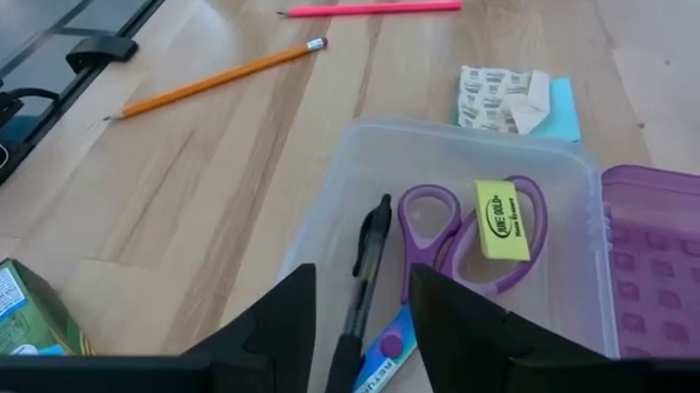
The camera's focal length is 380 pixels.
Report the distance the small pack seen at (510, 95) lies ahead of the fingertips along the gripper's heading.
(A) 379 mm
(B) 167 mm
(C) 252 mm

B

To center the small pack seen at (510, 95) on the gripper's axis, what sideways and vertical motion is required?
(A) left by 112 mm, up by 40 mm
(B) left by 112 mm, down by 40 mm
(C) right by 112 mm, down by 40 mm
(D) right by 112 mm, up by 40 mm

D

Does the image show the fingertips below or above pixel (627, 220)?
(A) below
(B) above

A

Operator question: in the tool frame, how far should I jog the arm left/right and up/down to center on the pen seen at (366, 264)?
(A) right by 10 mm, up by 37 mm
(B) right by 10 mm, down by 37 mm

B

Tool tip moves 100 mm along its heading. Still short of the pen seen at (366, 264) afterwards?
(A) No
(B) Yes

A

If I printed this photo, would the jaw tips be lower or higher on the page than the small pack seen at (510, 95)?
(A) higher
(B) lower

B

